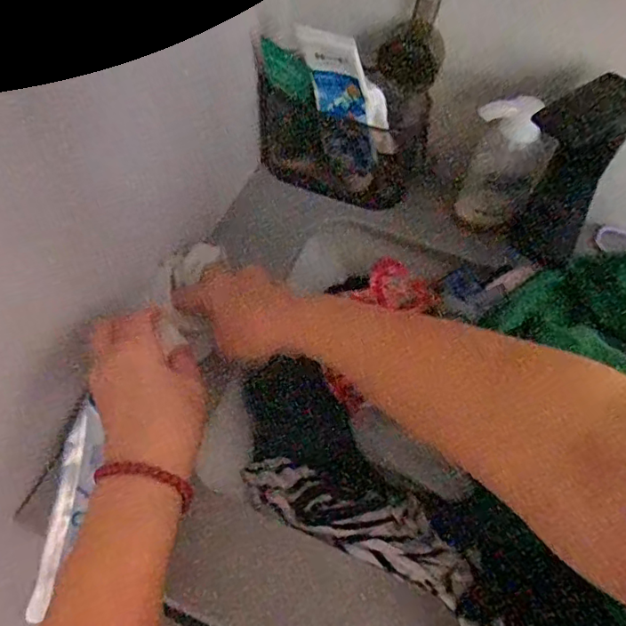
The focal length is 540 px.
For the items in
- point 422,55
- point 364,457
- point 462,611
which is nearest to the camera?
point 462,611

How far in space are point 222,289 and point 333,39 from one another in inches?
8.75

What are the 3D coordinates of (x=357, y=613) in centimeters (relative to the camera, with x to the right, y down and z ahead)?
(3.1, 20.6, 37.2)

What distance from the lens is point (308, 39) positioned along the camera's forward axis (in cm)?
43.5

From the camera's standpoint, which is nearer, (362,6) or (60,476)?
(60,476)

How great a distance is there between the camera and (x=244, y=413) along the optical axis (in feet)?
1.500

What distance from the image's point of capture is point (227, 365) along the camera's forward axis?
465 mm

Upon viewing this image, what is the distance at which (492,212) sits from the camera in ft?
1.673

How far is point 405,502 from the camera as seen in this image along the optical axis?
411 mm

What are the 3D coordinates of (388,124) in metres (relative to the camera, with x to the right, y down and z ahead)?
(0.073, -0.182, 0.524)

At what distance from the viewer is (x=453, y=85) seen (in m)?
0.499

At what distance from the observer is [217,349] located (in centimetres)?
46.4

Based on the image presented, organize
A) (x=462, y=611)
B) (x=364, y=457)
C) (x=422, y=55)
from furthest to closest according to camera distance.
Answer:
(x=422, y=55) → (x=364, y=457) → (x=462, y=611)

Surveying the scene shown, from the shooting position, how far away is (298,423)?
456mm

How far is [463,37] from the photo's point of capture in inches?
18.77

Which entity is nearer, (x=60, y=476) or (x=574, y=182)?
(x=60, y=476)

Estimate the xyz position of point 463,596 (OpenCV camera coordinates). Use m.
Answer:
(0.102, 0.191, 0.365)

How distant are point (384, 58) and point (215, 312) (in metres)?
0.284

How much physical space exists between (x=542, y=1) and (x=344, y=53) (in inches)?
6.26

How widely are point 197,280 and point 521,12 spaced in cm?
34.5

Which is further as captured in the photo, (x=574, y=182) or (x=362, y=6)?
(x=362, y=6)

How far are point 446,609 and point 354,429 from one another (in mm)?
146

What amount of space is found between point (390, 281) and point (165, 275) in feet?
0.673
